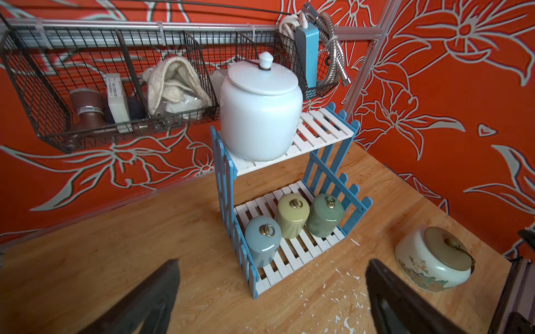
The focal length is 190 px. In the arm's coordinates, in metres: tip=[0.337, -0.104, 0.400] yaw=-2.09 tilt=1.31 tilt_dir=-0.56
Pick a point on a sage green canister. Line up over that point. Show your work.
Sage green canister: pixel (326, 216)
Spot straight below the gripper: below the image
Offset right in the image ≈ 0.172 m
Offset up in the image ≈ 0.218 m
Image right, in the arm's axes = (cos(yaw), sin(yaw)) = (cos(-2.09), sin(-2.09)) = (-0.496, -0.868)
Image up, in the arm's axes = (-sin(yaw), cos(yaw)) = (0.868, -0.496)
Move = offset right × image right + offset up × image up = 0.172 × (-0.496, -0.868) + 0.218 × (0.868, -0.496) = (0.104, -0.257) m
Goal = tip + move = (0.337, -0.104) + (0.104, -0.257) = (0.441, -0.361) m
Length of the move = √(0.104² + (-0.257)²) = 0.277 m
Lined up before moving (within 0.02 m)? 0.277 ≥ 0.02, so no
